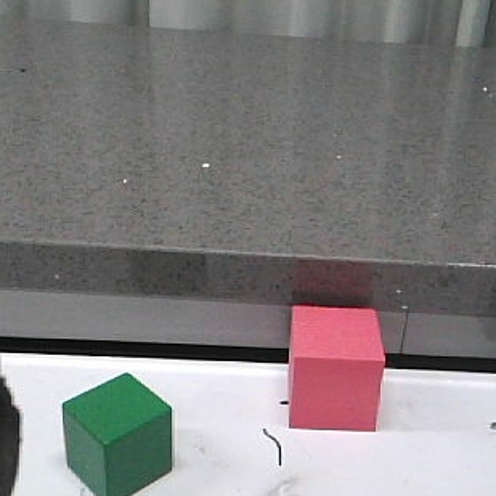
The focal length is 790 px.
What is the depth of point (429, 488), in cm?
49.1
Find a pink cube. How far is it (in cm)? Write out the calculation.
Location: (336, 355)
Edge pixels: (337, 308), (337, 429)
Size in the image = 429 - 308 = 121 px
True size ≈ 8.1 cm
Distance from the camera = focal length × true size / size in the image = 790 × 8.1 / 121 = 52.9 cm
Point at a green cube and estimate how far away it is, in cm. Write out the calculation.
Location: (117, 427)
Edge pixels: (70, 465), (168, 406)
Size in the image = √((168 - 70)² + (465 - 406)²) = 114 px
True size ≈ 7.1 cm
Distance from the camera = focal length × true size / size in the image = 790 × 7.1 / 114 = 49.2 cm
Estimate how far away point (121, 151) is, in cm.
70.1
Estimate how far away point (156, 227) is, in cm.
57.6
